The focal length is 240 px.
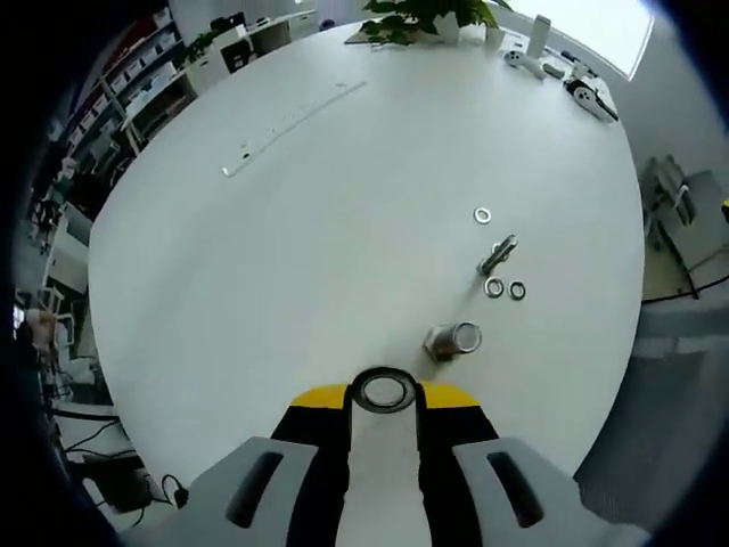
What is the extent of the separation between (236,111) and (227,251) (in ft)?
1.21

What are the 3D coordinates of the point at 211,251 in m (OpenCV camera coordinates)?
(-0.203, -0.032, 0.234)

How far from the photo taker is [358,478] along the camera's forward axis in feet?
0.51

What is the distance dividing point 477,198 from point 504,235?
1.97 inches

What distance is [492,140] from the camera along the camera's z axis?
0.898ft

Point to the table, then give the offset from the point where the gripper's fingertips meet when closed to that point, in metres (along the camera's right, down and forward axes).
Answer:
[342,205], offset (-0.038, -0.126, 0.118)

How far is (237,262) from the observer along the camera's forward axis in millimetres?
227

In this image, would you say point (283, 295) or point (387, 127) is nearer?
point (283, 295)

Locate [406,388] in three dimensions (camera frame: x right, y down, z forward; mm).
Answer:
(13, 60, 121)

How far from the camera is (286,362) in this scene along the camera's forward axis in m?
0.19

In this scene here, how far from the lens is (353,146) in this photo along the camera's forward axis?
27.3cm

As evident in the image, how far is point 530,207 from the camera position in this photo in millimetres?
235

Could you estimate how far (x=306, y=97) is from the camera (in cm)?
33.2

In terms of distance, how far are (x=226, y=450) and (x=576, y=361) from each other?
0.37 meters

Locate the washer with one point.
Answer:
(383, 390)

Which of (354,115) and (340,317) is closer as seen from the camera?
(340,317)

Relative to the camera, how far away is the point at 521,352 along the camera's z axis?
18.6 centimetres

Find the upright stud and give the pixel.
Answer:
(452, 340)

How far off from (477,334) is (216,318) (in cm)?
24.2

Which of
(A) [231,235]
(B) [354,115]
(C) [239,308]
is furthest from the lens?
(B) [354,115]
